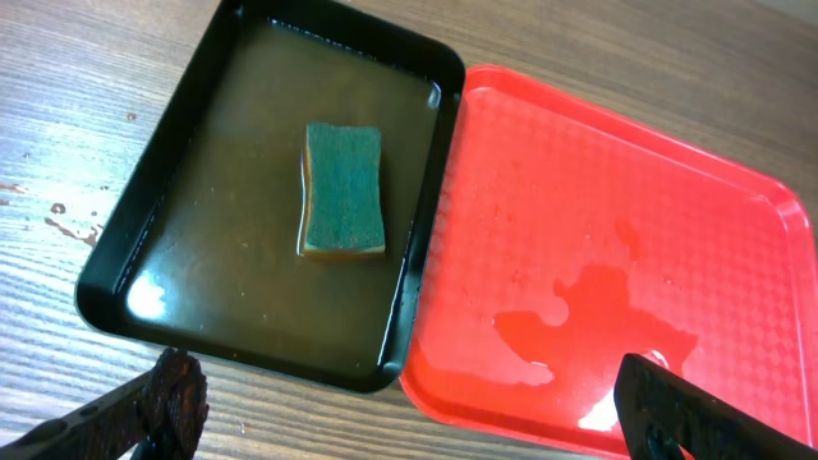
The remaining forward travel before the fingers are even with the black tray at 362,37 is 11.8 in.
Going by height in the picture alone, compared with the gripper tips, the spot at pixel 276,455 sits lower.
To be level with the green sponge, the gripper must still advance 7.1 in.
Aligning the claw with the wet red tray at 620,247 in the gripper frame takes 7.5 in to the right and 4.1 in down.
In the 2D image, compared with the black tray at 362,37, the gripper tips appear lower.
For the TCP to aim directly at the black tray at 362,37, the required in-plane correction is 1.5 in to the left and 2.6 in up.
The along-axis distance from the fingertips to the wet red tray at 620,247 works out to 10.0 in.
